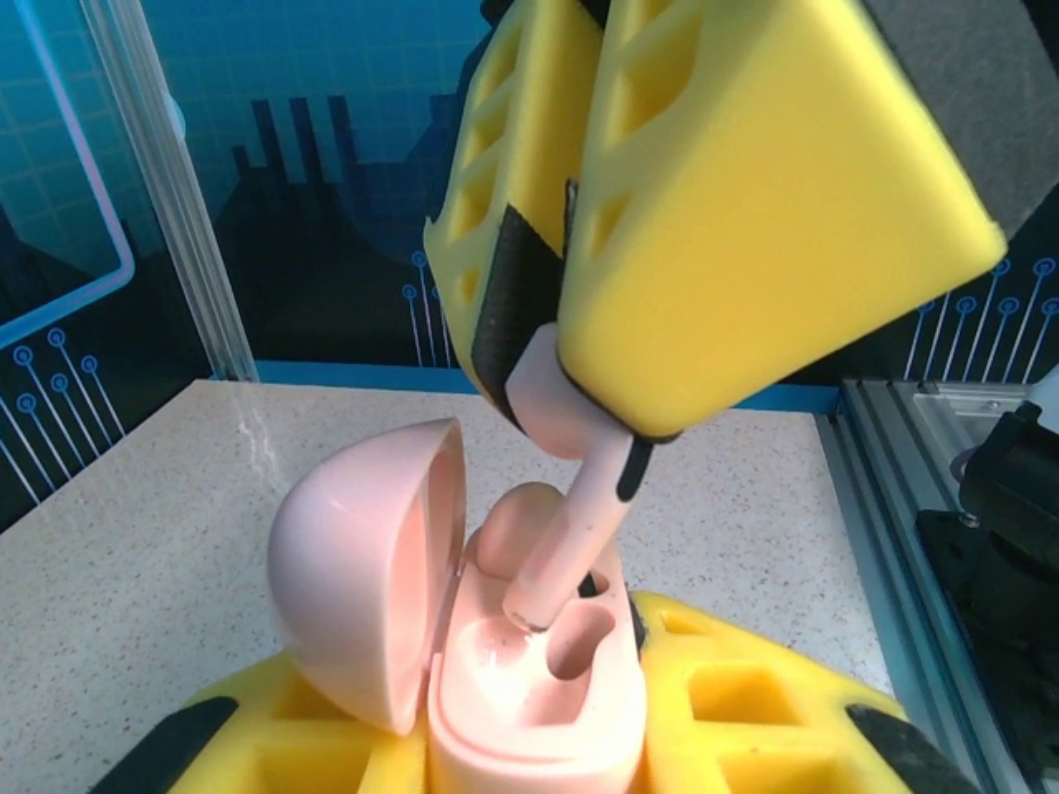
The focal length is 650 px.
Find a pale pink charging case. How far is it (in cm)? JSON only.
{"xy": [388, 616], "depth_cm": 5.2}
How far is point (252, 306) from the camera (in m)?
0.80
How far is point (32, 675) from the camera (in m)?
0.43
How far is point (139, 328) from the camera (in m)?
0.70
